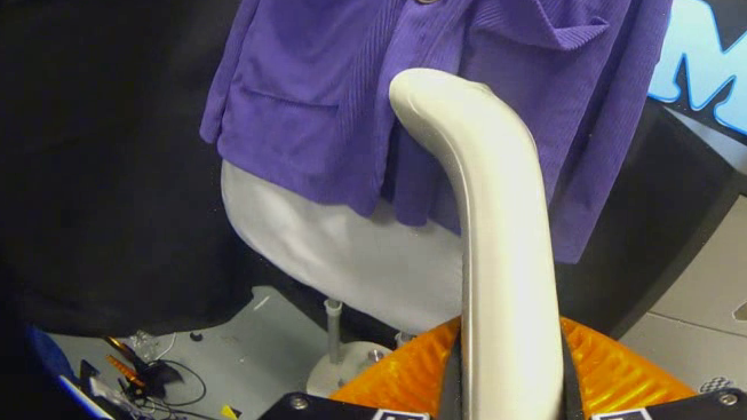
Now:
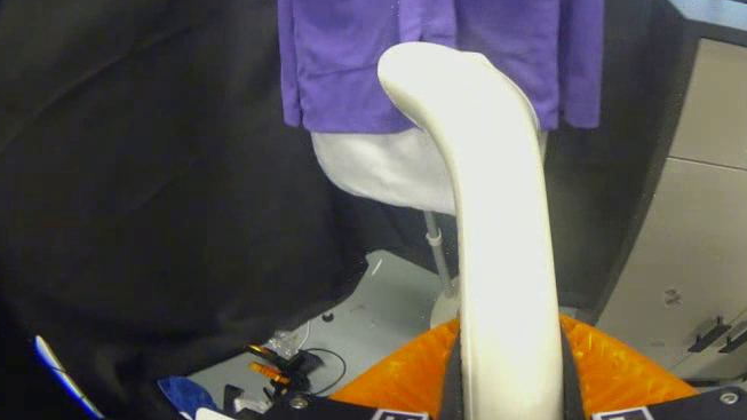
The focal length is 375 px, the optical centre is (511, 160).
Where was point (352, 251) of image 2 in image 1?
[240, 282]
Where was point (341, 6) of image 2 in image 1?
[315, 15]
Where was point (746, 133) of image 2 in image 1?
[739, 299]
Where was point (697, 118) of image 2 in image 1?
[691, 277]
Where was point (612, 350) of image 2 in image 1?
on the gripper
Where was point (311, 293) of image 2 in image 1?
[185, 307]
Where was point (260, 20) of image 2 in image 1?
[235, 3]
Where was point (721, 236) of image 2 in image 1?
hidden
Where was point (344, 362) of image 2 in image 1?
[205, 384]
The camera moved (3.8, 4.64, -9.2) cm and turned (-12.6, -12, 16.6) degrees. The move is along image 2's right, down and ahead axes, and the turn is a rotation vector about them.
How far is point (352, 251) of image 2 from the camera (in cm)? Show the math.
In image 1: (240, 282)
Lens distortion: too large to triangulate
Depth ≈ 126.3 cm
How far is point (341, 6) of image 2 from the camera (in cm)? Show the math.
In image 1: (315, 15)
Lens distortion: too large to triangulate
Depth ≈ 35.8 cm
